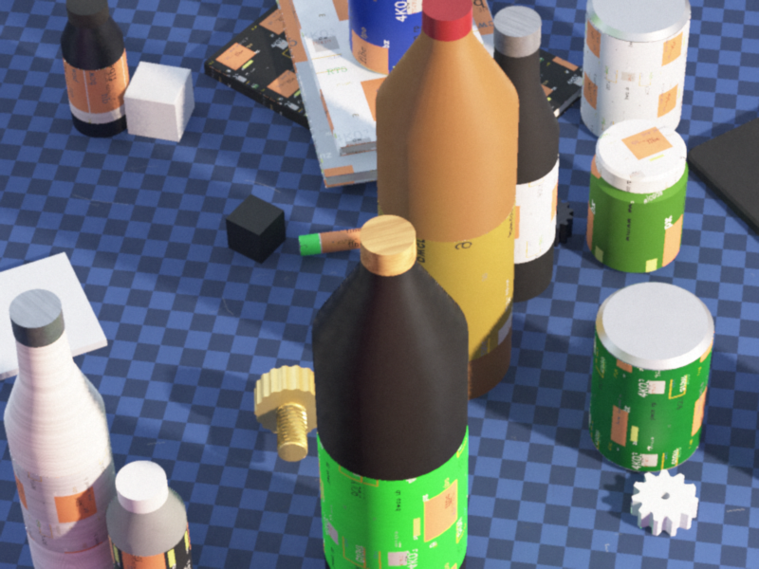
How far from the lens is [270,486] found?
1.577 meters

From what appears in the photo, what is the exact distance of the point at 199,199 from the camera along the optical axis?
69.26 inches

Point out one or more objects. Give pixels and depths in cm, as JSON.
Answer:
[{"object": "can", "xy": [634, 62], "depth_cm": 172.2}, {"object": "bottle", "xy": [95, 68], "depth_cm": 175.5}]

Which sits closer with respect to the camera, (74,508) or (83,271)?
(74,508)

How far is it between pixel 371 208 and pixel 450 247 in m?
0.245

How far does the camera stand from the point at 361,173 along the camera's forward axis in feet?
5.730

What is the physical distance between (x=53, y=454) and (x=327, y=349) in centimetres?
19.6

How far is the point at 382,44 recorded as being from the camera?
5.812 feet

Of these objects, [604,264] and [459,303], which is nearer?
[459,303]

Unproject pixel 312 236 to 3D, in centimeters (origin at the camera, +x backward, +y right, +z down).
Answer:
(-171.1, -4.7, -3.4)

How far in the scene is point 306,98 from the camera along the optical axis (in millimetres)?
1797

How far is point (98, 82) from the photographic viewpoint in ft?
5.792

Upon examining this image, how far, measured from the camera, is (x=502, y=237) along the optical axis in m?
1.531

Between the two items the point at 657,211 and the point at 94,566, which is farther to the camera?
the point at 657,211

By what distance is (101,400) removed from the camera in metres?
1.443

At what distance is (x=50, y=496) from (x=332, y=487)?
0.174m

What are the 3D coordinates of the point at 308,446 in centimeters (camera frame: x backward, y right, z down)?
(-160.0, -4.7, 10.7)

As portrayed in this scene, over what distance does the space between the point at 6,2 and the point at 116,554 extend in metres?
0.601
